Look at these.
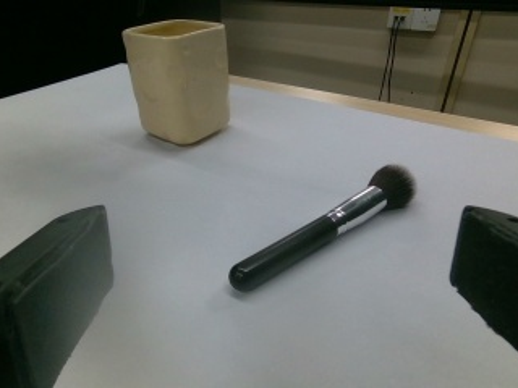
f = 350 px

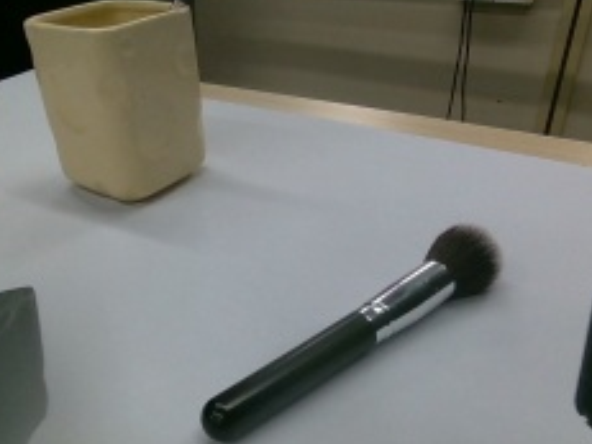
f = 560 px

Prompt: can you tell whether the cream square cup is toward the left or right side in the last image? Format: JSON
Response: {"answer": "left"}

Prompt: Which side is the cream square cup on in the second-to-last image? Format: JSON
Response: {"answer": "left"}

